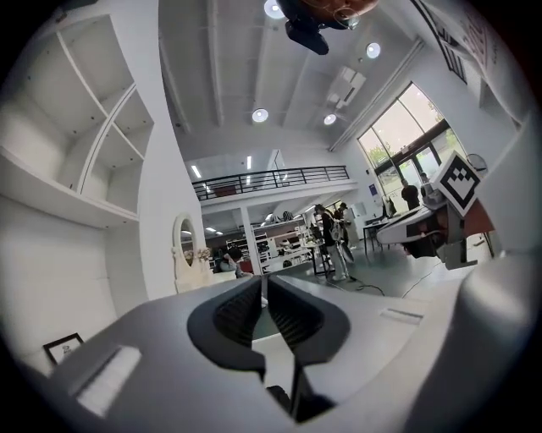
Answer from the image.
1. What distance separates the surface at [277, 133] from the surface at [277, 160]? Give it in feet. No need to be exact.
roughly 4 feet
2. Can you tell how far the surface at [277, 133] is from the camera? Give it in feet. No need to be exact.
17 feet, roughly.
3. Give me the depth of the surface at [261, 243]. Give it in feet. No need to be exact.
The camera is 15 feet from the surface at [261, 243].
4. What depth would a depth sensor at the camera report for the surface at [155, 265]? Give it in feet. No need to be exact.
About 2 feet from the camera.
